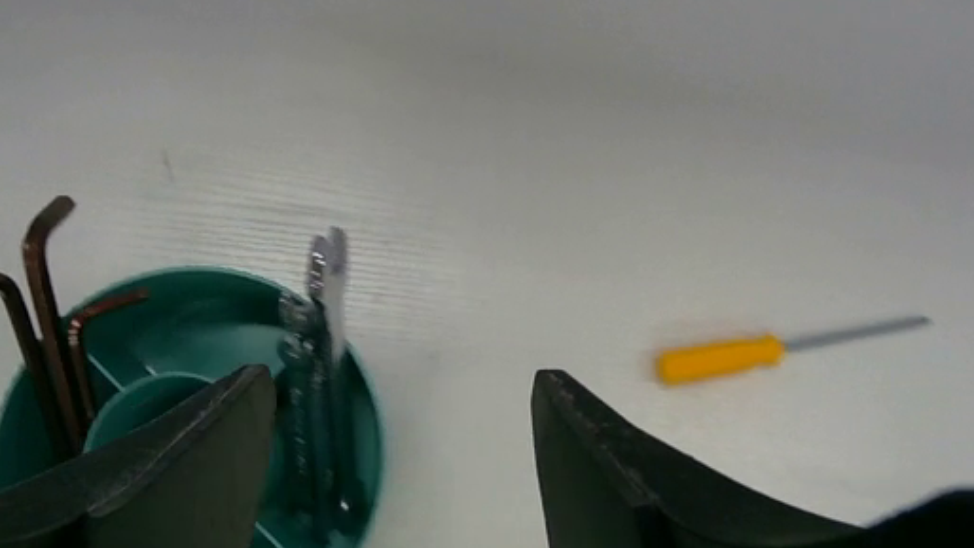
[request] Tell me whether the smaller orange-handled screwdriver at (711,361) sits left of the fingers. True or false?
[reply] False
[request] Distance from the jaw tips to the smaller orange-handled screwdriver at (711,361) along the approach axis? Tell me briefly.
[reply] Approximately 135 millimeters.
